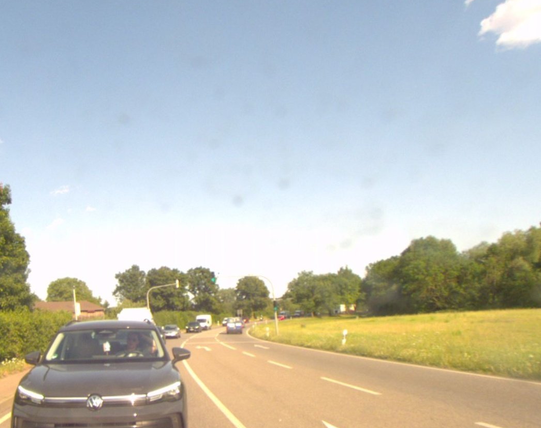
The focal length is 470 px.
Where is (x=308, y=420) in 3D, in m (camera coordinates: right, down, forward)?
(0.64, 3.37, 7.77)

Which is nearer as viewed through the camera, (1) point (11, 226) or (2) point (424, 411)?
(2) point (424, 411)

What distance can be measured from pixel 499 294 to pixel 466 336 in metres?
73.0

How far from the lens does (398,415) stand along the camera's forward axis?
324 inches

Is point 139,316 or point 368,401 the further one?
point 139,316

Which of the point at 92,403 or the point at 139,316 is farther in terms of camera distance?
the point at 139,316

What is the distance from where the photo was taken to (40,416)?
12.1 ft

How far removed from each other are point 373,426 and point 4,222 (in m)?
19.4

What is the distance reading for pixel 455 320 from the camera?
1399 inches

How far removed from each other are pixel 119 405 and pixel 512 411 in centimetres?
742

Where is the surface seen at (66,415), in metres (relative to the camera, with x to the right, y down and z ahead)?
(-1.82, 1.77, 3.74)

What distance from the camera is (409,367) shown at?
16066 mm

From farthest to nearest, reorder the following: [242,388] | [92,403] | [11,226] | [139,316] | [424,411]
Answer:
[11,226] → [139,316] → [242,388] → [424,411] → [92,403]

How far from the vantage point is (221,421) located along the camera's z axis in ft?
24.7

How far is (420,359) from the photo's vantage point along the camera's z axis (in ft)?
55.8

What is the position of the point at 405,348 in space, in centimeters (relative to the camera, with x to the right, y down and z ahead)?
(491, 522, 1955)

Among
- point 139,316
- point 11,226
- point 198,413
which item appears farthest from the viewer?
point 11,226

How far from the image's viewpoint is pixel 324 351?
79.9 feet

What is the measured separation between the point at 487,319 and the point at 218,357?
63.7ft

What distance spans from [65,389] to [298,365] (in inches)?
552

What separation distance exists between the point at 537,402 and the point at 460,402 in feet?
3.75

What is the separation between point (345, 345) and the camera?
78.7 ft

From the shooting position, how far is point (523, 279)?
276 feet
